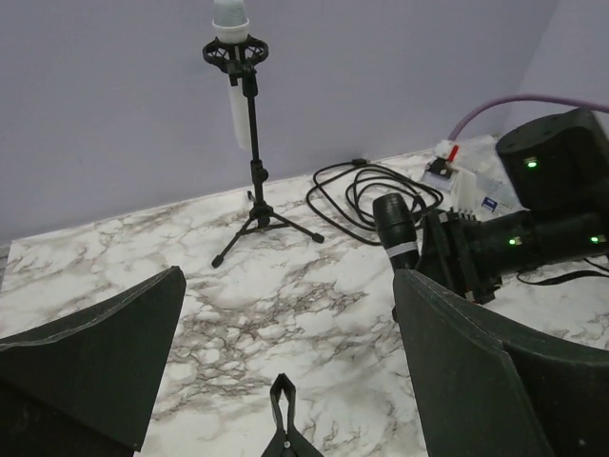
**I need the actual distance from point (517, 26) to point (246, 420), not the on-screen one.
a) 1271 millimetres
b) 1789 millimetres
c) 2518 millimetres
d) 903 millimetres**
d

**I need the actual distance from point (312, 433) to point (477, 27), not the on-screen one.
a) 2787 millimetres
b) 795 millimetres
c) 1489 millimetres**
b

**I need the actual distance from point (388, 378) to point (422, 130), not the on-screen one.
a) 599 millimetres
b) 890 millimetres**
a

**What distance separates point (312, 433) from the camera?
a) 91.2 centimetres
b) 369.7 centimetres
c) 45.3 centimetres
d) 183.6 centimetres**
c

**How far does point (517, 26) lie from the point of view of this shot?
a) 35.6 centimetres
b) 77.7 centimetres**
b

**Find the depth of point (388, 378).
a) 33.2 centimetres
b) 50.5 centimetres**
b

